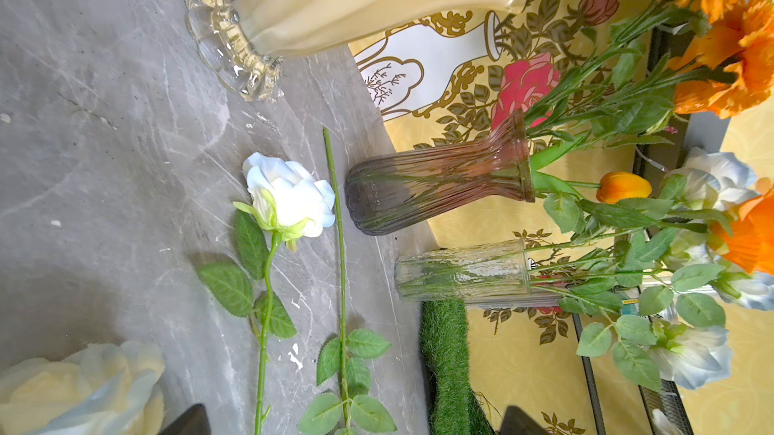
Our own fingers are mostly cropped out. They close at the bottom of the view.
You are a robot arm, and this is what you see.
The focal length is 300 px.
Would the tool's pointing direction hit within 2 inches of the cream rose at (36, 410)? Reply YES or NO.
NO
